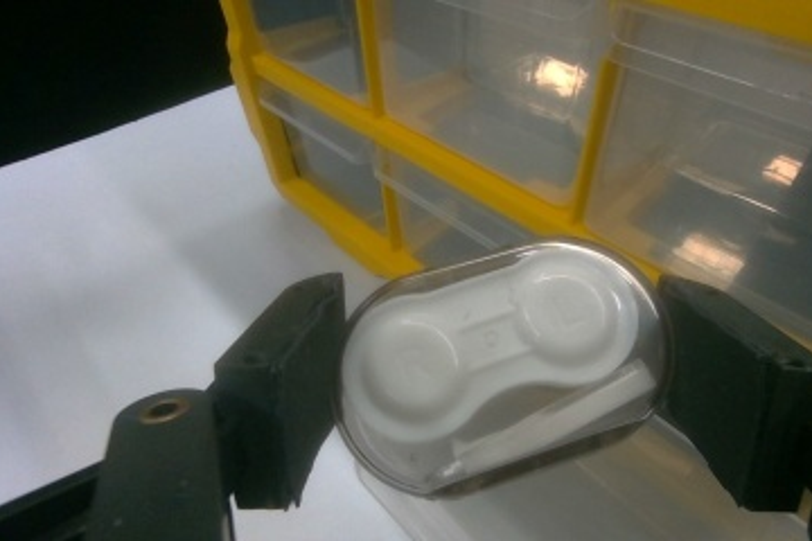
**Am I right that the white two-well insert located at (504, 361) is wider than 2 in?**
no

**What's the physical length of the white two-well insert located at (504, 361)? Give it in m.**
around 0.053 m

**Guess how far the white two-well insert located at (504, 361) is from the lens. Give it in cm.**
I'd say 7.3 cm.

